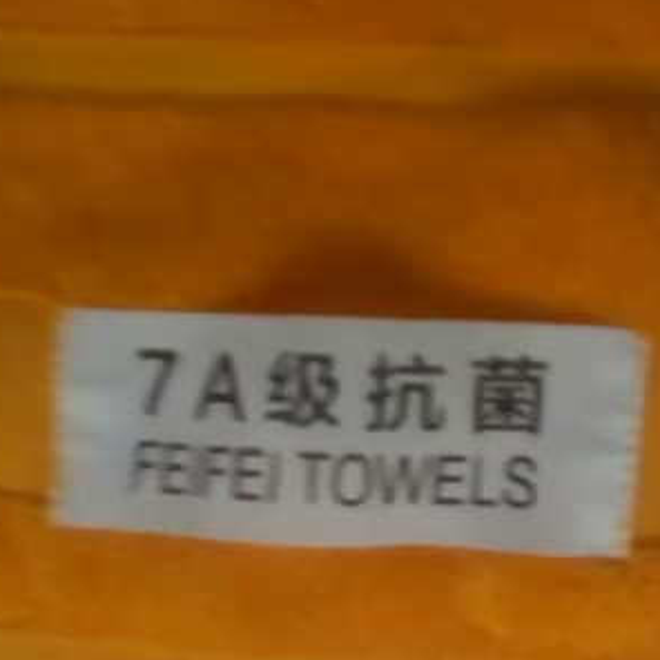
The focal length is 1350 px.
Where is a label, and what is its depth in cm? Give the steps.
Location: (346, 431)
Edges: (58, 419), (639, 443)
Apparent span = √((639 − 58)² + (443 − 419)²) = 581 px
Real span ≈ 8.0 cm
Depth = focal length × real span / apparent span = 1350 × 8.0 / 581 = 18.6 cm
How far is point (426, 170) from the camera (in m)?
0.18
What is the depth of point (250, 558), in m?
0.18
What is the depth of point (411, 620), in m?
0.18
